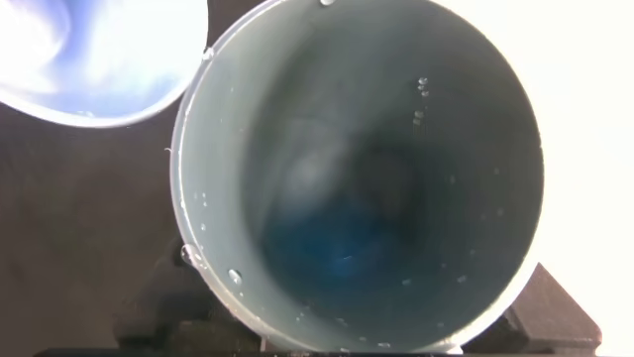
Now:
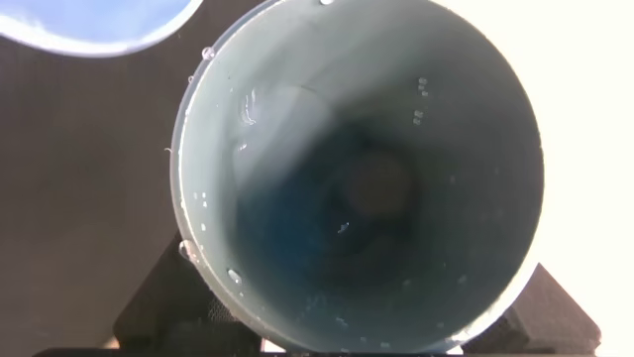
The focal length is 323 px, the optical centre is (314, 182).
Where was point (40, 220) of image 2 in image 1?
[138, 271]
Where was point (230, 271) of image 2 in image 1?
on the gripper
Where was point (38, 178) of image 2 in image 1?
[131, 236]
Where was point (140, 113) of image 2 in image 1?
hidden
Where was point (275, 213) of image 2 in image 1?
[302, 225]
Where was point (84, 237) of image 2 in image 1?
hidden
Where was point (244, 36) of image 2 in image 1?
on the gripper
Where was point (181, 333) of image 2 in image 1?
on the gripper
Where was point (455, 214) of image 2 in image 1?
on the gripper
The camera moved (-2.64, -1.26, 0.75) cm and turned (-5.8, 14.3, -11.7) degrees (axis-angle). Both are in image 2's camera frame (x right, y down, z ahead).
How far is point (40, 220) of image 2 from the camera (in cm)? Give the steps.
Match in image 1: (138, 271)
Lens distortion: small
With the camera's turn undone = (138, 271) rotated by (5.8, -14.3, 11.7) degrees = (5, 198)
Shift in x = 5 − 40 = -35 px
Pixels from centre = 5 − 314 = -309 px
Depth = (focal length × move right − pixels from centre × move ahead) / shift = (323 × (-2.64) − (-309) × 0.75) / (-35) = (-852.72 − (-231.75)) / (-35) = -620.97 / (-35) = 17.7 cm
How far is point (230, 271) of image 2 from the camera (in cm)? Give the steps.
Match in image 1: it moves with the camera, so can't triangulate
Estimated depth ≈ 6.5 cm
